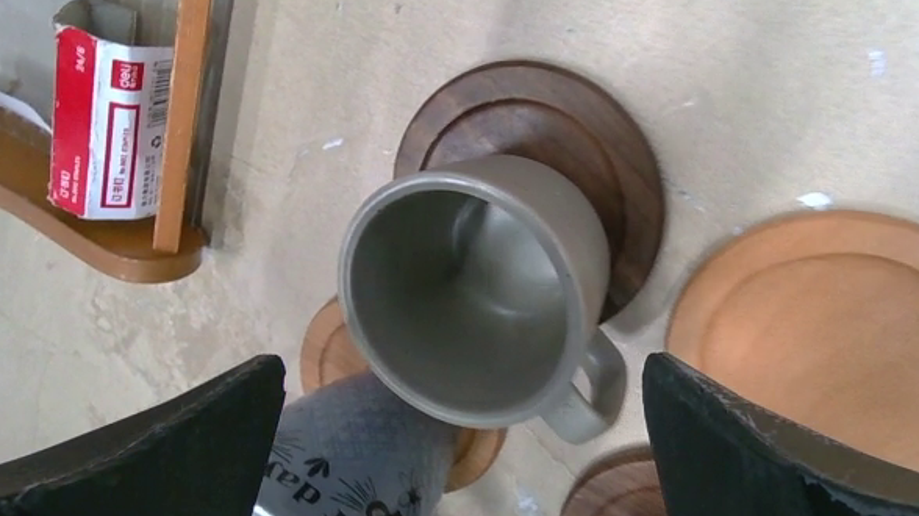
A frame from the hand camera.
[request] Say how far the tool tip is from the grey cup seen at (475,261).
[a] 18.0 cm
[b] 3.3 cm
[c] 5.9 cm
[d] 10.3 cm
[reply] c
